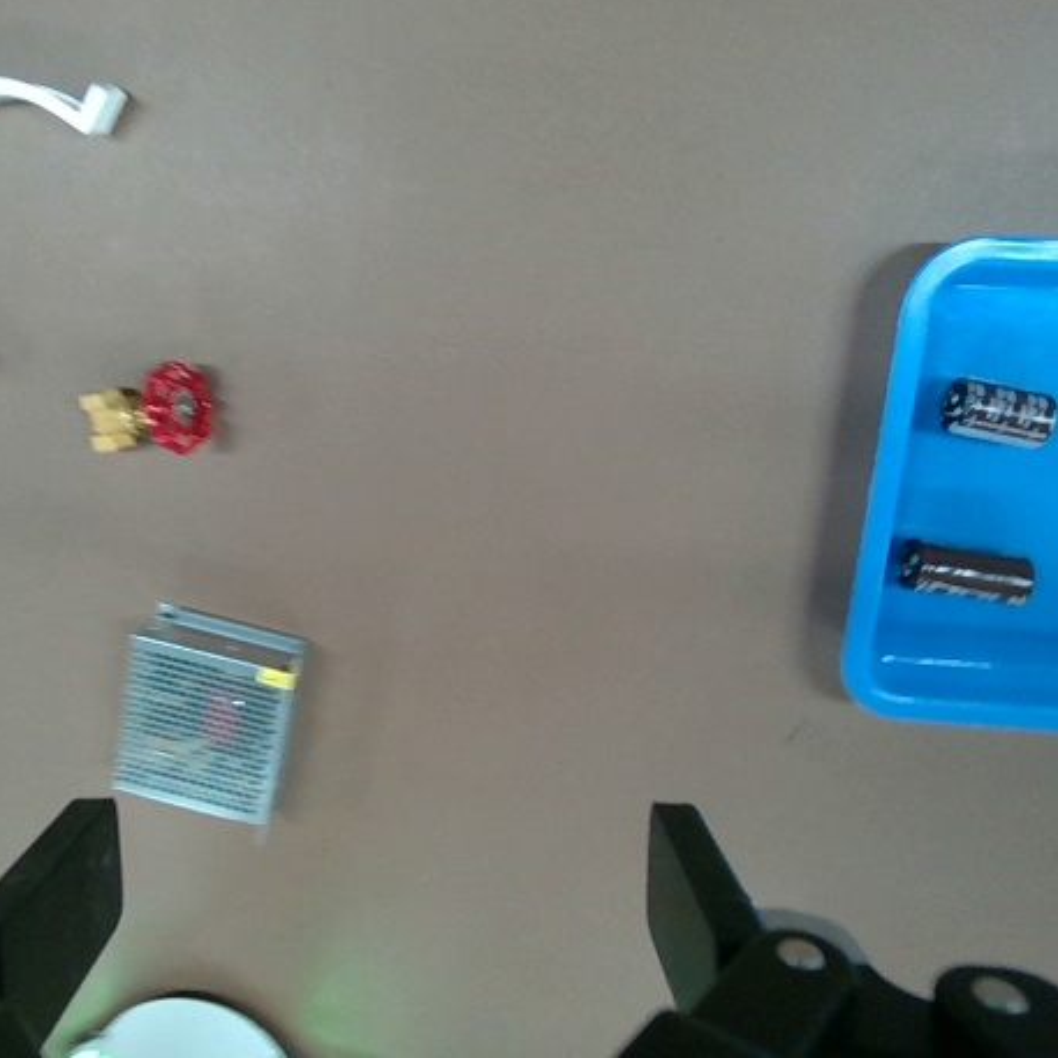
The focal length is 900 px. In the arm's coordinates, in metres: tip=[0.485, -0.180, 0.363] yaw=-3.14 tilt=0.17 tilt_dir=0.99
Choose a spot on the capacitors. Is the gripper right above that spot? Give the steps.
Capacitors: at (966, 570)
Spot straight below the gripper: (483, 471)
Gap right in the image ≈ 0.264 m
Gap up in the image ≈ -0.048 m
Image right, in the arm's axes = (cos(yaw), sin(yaw)) = (cos(-3.14), sin(-3.14)) = (-1.000, -0.002)
Image up, in the arm's axes = (-sin(yaw), cos(yaw)) = (0.002, -1.000)
Move = gap right × image right + gap up × image up = 0.264 × (-1.000, -0.002) + (-0.048) × (0.002, -1.000) = (-0.264, 0.047) m
Goal = tip + move = (0.485, -0.180) + (-0.264, 0.047) = (0.221, -0.133) m
Length of the move = √((-0.264)² + 0.047²) = 0.268 m
Lined up (within 0.02 m)? 0.268 ≥ 0.02, so no
